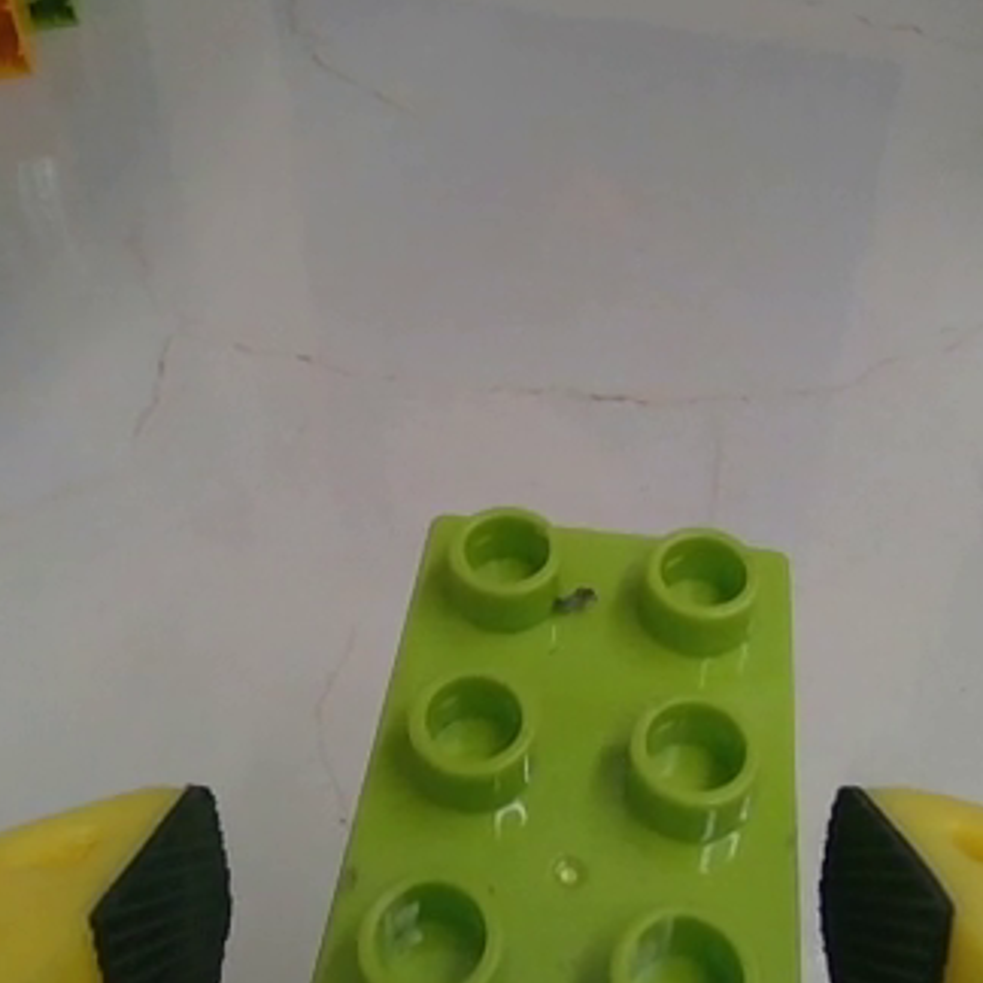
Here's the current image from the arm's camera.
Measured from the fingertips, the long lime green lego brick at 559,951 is 1.5cm away.
